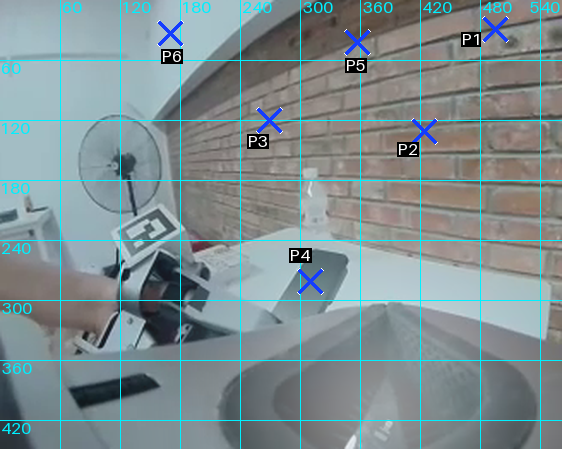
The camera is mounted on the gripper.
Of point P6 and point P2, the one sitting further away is point P6.
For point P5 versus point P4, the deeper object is point P5.
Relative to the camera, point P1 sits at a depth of 26.0 centimeters.
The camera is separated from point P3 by 94.3 centimeters.
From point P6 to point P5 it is 166.2 centimeters.
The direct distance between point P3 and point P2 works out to 62.9 centimeters.
